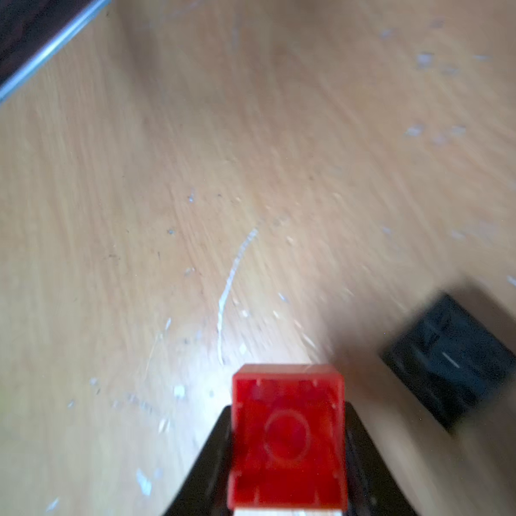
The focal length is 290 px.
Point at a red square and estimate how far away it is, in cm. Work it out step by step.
Pixel: (288, 400)
Edge pixels: (232, 437), (344, 437)
Apparent size = 344 - 232 = 112 px
Real size ~ 2.9 cm
Depth = focal length * real size / apparent size = 290 * 2.9 / 112 = 7.5 cm
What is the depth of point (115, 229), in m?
0.182
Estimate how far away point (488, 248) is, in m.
0.112
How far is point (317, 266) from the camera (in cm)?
13.3
